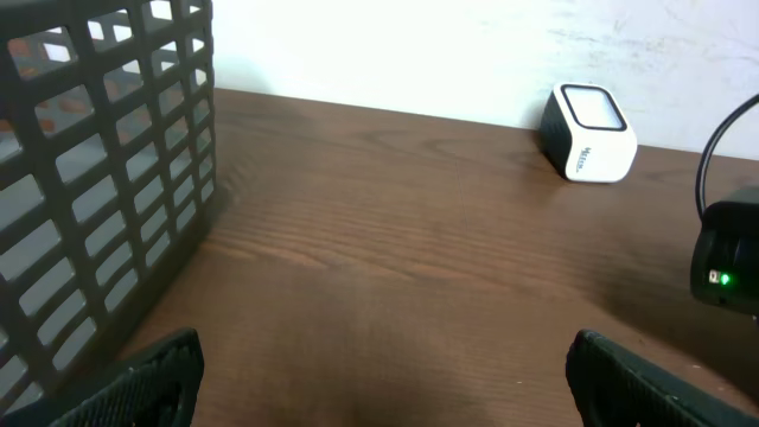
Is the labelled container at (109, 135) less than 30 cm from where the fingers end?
Yes

